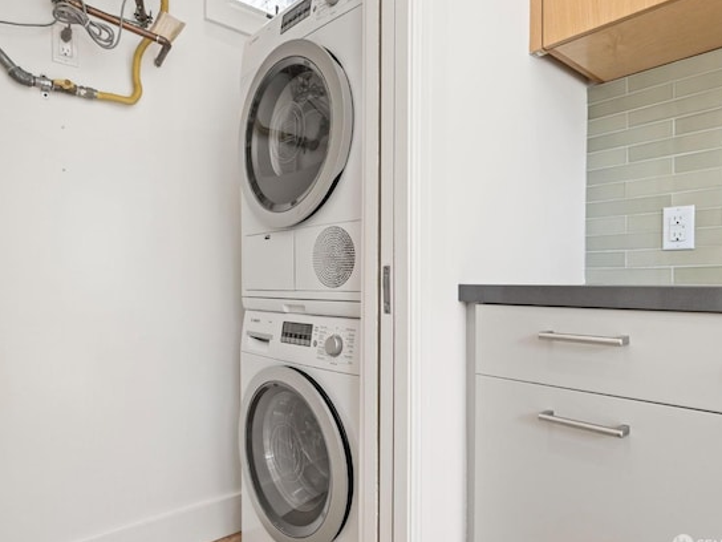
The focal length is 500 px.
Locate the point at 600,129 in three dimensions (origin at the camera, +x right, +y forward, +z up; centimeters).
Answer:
(73, 157, 43)

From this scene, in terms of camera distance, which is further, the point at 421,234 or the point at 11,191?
the point at 11,191

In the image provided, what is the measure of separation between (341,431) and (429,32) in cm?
90

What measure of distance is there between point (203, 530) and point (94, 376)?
0.67 metres

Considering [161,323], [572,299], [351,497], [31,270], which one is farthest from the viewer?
[161,323]

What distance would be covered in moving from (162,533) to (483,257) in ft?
4.48

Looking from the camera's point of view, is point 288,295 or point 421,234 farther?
point 288,295

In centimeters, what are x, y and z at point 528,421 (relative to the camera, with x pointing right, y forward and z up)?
(33, 102, -30)

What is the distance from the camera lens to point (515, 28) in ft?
4.29

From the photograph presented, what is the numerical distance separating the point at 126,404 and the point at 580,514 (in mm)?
1313

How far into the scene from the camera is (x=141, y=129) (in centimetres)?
160

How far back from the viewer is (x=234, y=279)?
1834 mm

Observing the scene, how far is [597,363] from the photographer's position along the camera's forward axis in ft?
3.03

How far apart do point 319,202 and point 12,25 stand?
100cm

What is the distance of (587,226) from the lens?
62.4 inches

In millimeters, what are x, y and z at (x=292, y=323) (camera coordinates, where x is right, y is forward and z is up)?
(-188, 1363, -143)

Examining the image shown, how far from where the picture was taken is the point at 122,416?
61.5 inches

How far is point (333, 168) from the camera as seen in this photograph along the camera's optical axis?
3.92ft

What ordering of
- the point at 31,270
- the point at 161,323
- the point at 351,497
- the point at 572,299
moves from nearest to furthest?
the point at 572,299, the point at 351,497, the point at 31,270, the point at 161,323

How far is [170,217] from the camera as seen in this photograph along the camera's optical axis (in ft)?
5.47

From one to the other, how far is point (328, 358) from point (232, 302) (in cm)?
72

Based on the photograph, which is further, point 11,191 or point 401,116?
point 11,191

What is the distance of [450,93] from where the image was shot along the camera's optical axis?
1.11 m
